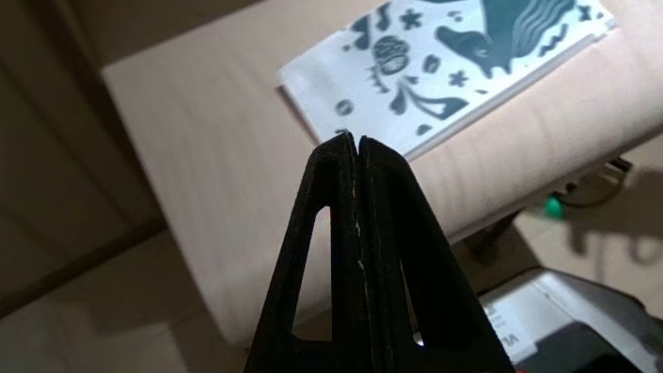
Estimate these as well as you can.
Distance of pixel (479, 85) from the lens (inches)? Maybe 17 inches.
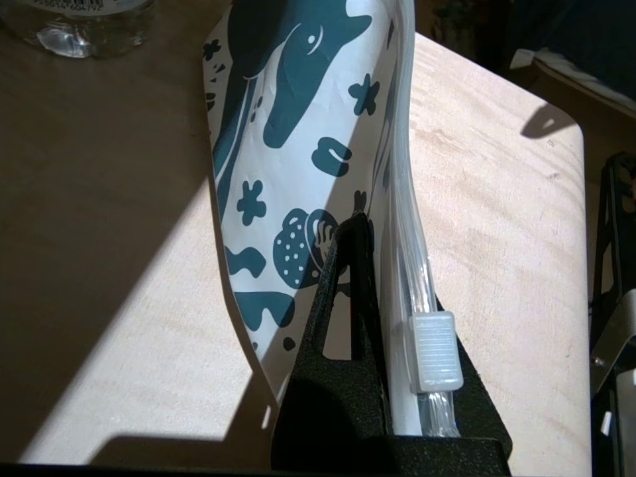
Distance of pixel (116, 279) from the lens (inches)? Maybe 6 inches.
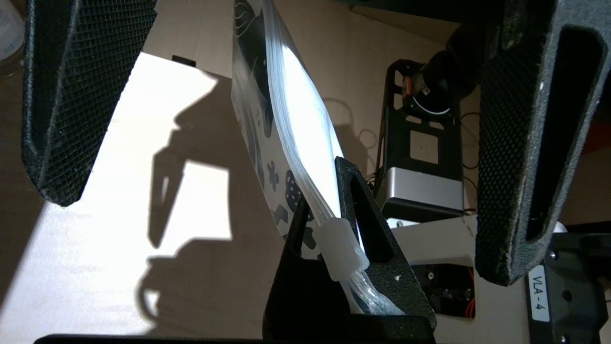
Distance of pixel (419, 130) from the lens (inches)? Maybe 21 inches.
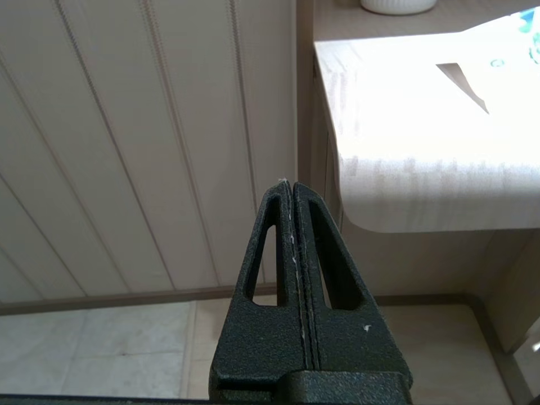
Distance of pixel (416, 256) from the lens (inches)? Maybe 37 inches.
